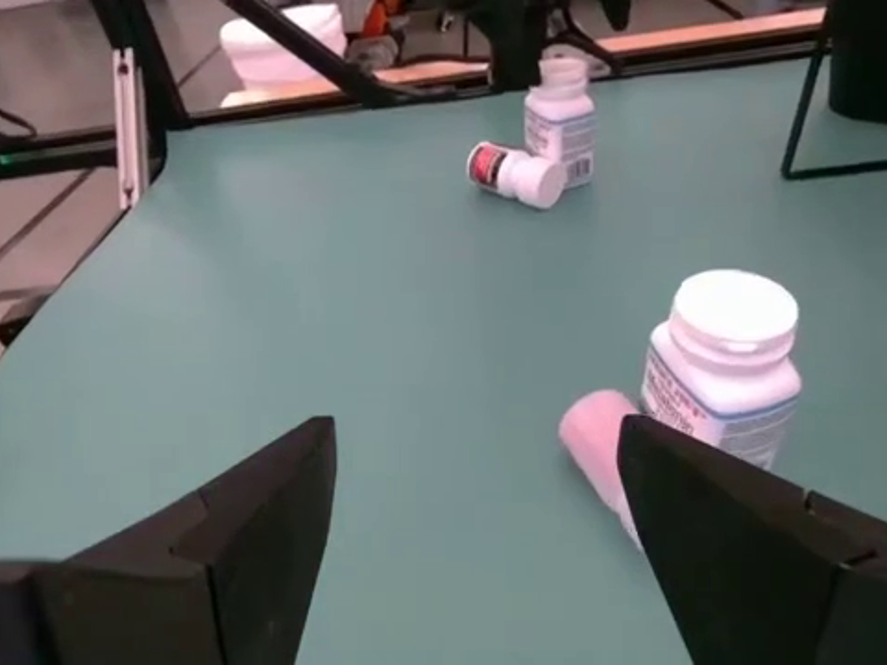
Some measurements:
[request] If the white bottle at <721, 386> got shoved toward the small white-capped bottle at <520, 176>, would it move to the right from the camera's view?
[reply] no
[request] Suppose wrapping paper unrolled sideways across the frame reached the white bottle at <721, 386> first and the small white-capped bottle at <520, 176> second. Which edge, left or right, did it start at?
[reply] right
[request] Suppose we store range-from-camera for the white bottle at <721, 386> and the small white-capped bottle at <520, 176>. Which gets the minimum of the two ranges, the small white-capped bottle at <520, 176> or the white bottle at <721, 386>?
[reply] the white bottle
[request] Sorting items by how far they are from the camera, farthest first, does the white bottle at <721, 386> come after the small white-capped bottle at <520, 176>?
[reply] yes
